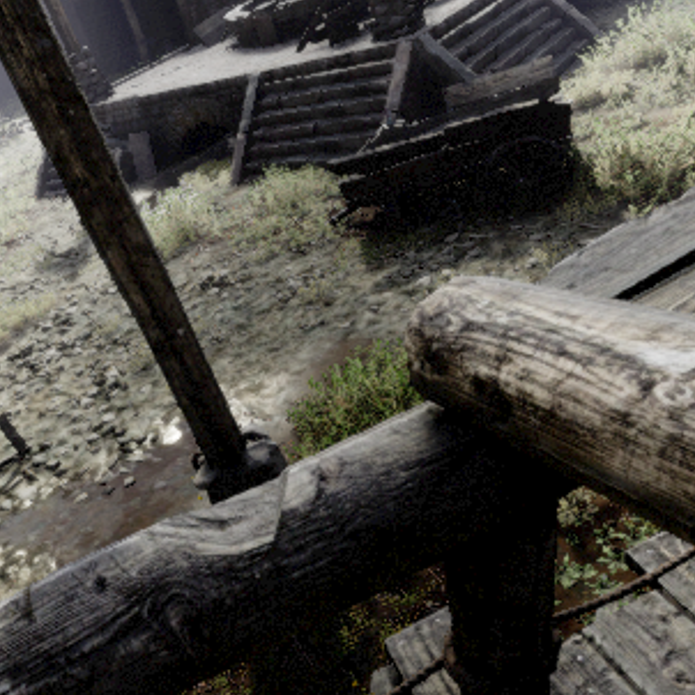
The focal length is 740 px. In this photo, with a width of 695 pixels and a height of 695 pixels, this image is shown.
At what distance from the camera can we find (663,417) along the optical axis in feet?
4.35

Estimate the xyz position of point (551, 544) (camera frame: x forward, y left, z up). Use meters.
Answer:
(2.68, -0.74, -0.74)

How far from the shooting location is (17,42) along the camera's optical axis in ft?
11.8

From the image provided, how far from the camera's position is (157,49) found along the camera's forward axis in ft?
127

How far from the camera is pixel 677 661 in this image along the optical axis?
3.83 m

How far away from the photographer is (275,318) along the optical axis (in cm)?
951

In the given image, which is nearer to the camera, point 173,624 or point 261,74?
point 173,624

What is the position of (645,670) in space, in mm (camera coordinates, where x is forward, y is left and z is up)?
(3836, -1579, -1740)

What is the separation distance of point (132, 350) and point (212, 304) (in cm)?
132

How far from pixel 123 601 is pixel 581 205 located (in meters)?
8.63

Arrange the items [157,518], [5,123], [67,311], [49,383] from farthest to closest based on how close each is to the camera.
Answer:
1. [5,123]
2. [67,311]
3. [49,383]
4. [157,518]

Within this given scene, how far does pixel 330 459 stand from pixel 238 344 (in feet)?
23.1

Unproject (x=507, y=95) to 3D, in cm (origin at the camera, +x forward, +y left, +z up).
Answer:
(1121, -222, 347)

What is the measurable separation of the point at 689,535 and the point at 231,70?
17.7 m

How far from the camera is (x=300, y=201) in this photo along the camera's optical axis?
12989 millimetres

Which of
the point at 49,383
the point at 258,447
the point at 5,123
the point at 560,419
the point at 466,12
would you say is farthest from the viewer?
the point at 5,123

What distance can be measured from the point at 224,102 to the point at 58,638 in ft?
51.9

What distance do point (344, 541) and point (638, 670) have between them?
256cm

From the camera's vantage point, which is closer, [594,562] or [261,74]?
[594,562]

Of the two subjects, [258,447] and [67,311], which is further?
[67,311]

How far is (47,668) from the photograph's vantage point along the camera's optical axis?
1.96m

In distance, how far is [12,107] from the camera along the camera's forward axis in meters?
37.6

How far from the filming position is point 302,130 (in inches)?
571
